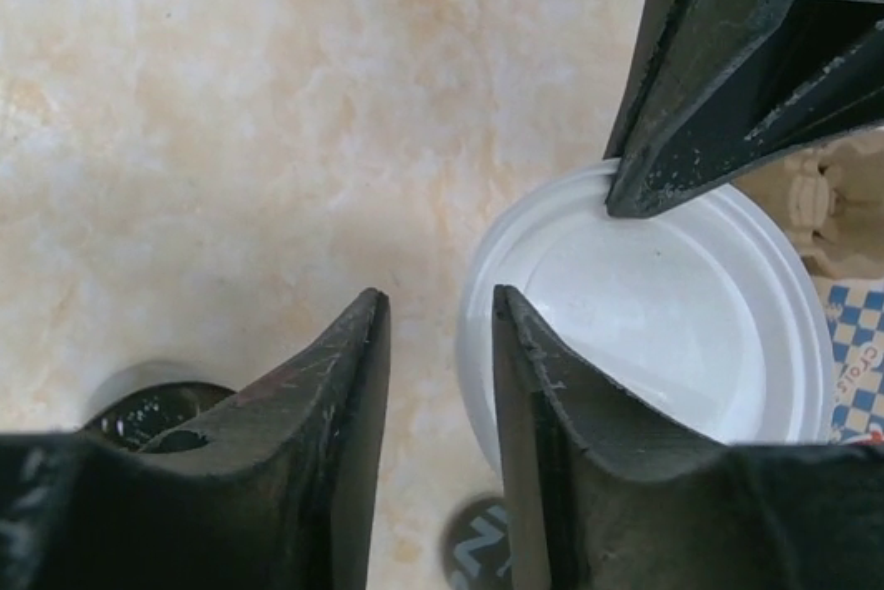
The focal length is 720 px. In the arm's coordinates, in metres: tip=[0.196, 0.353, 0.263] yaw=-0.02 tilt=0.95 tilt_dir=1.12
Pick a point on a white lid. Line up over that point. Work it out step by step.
White lid: pixel (672, 293)
Spot straight below the gripper: (200, 235)
Offset right in the picture ≈ 0.067 m
Offset up in the picture ≈ -0.002 m
Picture right, in the arm's axes = (cos(yaw), sin(yaw)) = (cos(-0.02), sin(-0.02)) = (1.000, -0.020)
Picture up, in the arm's axes = (-sin(yaw), cos(yaw)) = (0.020, 1.000)
Move = offset right × picture right + offset up × picture up = 0.067 × (1.000, -0.020) + (-0.002) × (0.020, 1.000) = (0.067, -0.003) m
New position = tip + move = (0.196, 0.353) + (0.067, -0.003) = (0.263, 0.350) m
Length of the move = √(0.067² + (-0.003)²) = 0.067 m
Lined up before moving (within 0.02 m)? 0.067 ≥ 0.02, so no
